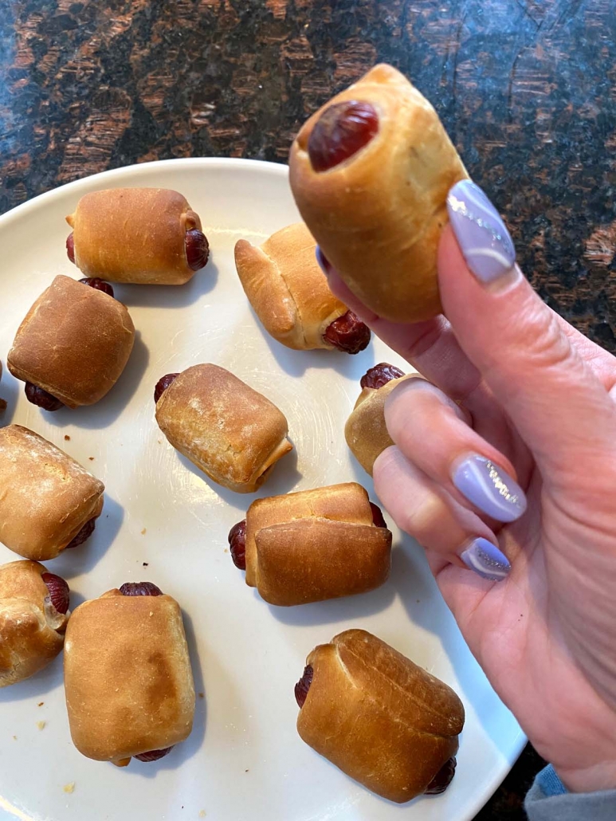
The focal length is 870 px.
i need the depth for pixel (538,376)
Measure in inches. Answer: It's roughly 6.9 in from the lens.
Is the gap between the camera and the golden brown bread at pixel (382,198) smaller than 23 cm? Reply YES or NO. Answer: YES.
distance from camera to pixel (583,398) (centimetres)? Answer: Approximately 17.7 cm.
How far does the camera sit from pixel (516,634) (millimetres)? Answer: Looks like 219 mm.
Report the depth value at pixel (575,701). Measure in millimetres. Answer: Roughly 206 mm.
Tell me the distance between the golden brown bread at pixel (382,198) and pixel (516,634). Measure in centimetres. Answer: I get 11.8 cm.
